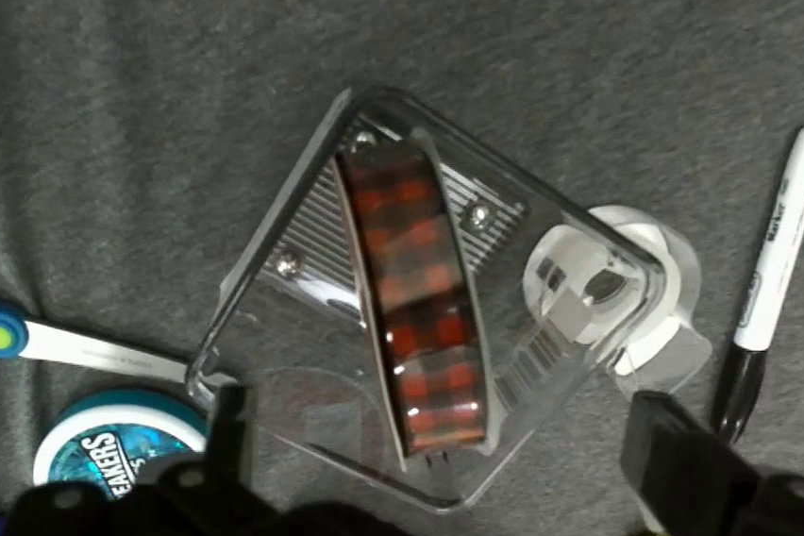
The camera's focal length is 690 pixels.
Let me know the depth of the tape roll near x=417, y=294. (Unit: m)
Looks like 0.164 metres.
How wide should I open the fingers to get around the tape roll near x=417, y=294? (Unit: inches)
Maybe 1.0 inches.
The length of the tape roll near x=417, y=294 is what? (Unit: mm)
80 millimetres, roughly.
